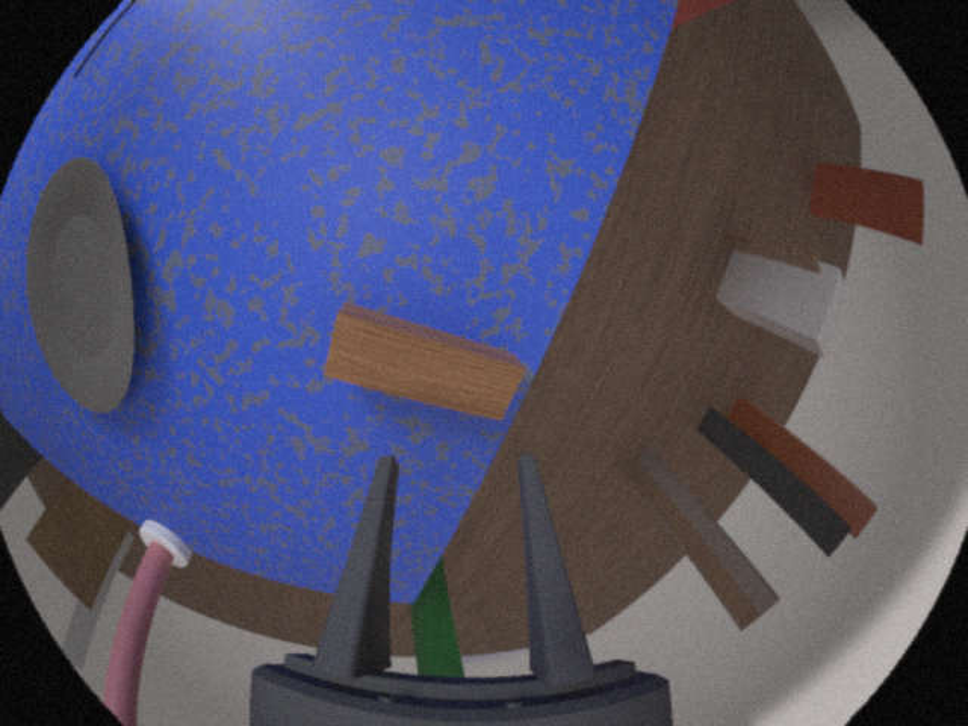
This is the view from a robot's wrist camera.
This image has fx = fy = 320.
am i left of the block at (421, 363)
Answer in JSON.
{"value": false}
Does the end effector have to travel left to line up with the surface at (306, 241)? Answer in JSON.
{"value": true}
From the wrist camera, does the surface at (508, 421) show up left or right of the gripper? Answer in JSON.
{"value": "right"}
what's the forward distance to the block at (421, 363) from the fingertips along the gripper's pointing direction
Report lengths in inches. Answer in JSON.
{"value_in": 3.1}
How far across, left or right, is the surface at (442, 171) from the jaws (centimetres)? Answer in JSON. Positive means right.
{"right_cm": -1.2}
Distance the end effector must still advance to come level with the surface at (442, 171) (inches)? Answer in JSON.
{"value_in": 5.7}
